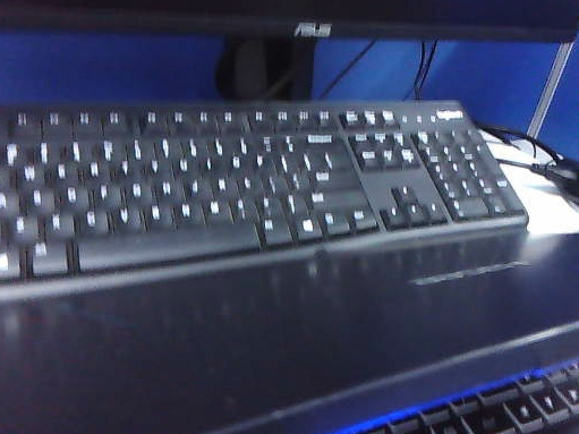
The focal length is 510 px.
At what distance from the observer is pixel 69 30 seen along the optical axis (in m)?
0.314

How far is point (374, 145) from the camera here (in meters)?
0.433

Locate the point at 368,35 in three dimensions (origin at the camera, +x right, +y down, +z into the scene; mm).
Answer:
(62, -143, 399)

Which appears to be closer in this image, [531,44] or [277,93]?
[277,93]

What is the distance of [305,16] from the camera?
367 millimetres

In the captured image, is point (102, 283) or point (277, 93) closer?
point (102, 283)

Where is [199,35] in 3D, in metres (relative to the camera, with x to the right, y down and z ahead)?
(-0.060, -0.122, 0.346)

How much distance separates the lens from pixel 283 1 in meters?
0.354

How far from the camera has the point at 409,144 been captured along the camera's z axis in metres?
0.448

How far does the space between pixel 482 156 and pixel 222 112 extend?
23.9cm

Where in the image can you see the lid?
[290,346]

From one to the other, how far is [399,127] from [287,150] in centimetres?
11.7

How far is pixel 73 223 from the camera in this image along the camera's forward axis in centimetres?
32.5

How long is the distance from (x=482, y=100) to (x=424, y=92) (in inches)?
4.40

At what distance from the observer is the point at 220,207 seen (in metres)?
0.356

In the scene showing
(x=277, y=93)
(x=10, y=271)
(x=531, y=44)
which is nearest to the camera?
(x=10, y=271)

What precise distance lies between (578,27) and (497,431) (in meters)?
0.427

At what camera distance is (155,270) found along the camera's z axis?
32.2 centimetres
